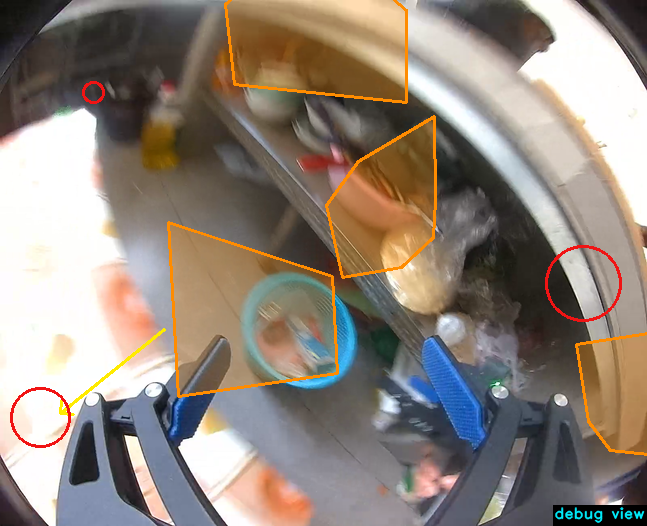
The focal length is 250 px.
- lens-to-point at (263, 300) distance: 21.1 in
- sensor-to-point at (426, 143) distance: 22.5 in
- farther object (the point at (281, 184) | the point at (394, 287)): the point at (281, 184)
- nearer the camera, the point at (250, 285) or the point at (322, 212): the point at (322, 212)
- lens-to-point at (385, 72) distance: 10.4 in
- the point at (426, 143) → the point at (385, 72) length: 14.5 in
